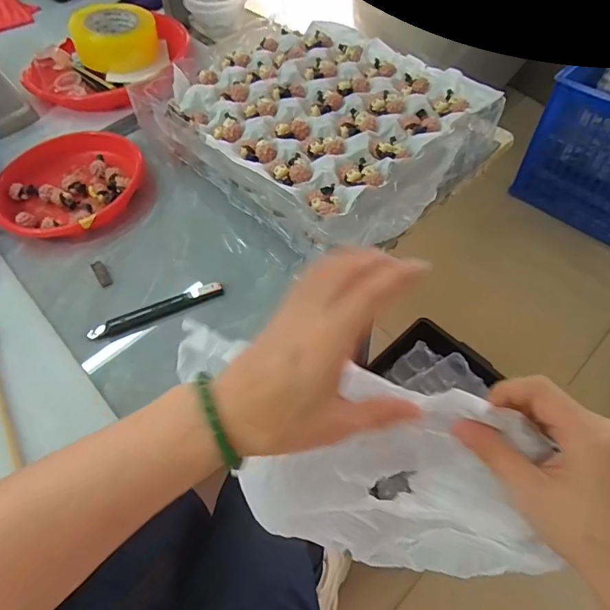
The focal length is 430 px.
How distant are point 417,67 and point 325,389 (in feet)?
1.44

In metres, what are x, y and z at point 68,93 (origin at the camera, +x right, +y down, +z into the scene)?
(-0.352, -0.315, 0.645)

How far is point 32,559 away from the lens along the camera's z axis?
21.2 centimetres

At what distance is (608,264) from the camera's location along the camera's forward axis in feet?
5.18

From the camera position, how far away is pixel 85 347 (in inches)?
16.77

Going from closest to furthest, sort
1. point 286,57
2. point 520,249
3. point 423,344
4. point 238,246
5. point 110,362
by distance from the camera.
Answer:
point 110,362 → point 238,246 → point 286,57 → point 423,344 → point 520,249

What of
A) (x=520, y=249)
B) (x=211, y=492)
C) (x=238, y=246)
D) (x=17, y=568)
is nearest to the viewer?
(x=17, y=568)

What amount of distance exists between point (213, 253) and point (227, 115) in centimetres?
15.2

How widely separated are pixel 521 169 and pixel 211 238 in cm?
146.3

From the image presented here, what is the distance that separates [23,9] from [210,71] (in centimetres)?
62.4

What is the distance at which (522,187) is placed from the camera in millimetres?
1627

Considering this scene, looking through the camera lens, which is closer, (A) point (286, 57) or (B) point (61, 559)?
(B) point (61, 559)

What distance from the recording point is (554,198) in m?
1.58

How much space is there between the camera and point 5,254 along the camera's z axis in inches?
19.54

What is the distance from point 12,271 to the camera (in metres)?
0.48

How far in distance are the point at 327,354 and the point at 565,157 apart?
5.173ft

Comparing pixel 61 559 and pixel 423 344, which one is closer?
pixel 61 559

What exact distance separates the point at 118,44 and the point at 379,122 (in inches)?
19.72

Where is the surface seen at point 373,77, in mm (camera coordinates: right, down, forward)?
(80, -265, 505)

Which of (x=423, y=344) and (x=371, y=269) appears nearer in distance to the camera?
(x=371, y=269)

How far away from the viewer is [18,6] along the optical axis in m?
0.85

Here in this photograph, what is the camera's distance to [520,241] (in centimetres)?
181.8

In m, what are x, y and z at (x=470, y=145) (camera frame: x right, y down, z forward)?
(0.176, -0.170, 0.463)
